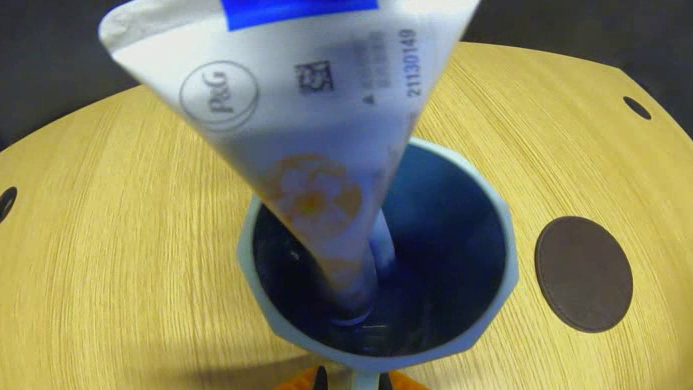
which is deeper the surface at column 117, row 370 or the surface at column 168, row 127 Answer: It would be the surface at column 168, row 127.
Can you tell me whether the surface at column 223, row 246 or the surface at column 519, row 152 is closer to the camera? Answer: Closer: the surface at column 223, row 246
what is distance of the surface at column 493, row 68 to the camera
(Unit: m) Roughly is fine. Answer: 0.37 m, roughly.
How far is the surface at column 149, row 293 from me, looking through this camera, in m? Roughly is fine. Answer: I'd estimate 0.20 m.
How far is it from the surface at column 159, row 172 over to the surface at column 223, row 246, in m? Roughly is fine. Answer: It comes to 0.12 m.
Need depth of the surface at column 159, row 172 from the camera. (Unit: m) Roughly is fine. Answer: Maybe 0.27 m.
